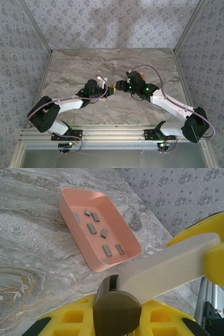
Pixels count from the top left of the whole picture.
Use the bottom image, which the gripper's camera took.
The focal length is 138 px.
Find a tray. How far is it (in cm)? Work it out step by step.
Position in the image: (81, 194)
Endpoints: (79, 189), (118, 263)
Span in pixels = sqrt((118 - 79)^2 + (263 - 189)^2) = 84 px
Real span ≈ 18.2 cm
Distance = focal length * real span / span in pixels = 138 * 18.2 / 84 = 29.9 cm
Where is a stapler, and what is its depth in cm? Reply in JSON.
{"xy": [164, 269], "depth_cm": 6.8}
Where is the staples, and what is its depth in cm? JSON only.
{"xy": [92, 228], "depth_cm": 30.7}
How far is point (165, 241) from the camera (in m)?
0.51
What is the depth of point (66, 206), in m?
0.25
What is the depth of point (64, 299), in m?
0.20
